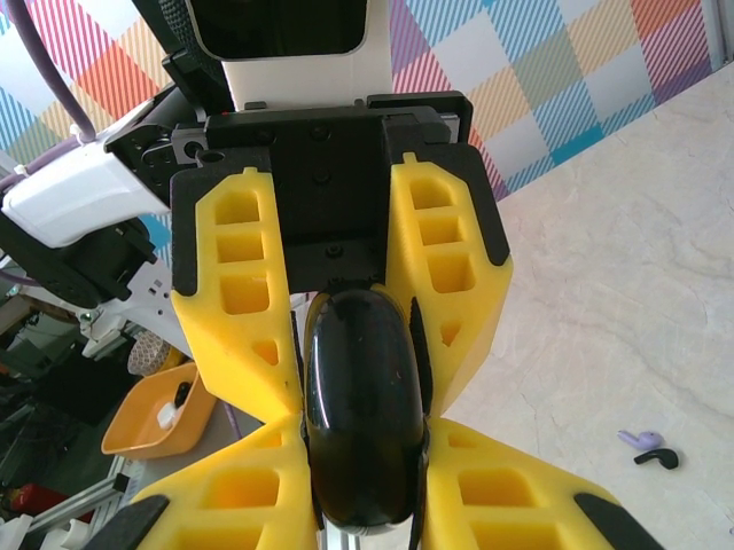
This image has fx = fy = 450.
The forward distance from the fingertips along the gripper's axis to the black earbud located at (666, 455) is 20 centimetres.
Along the camera's viewing axis, the tiny lilac stemmed earbud located at (648, 440) is 39 centimetres out.
To point right at the black earbud located at (666, 455), the image-frame shift for the gripper is down.
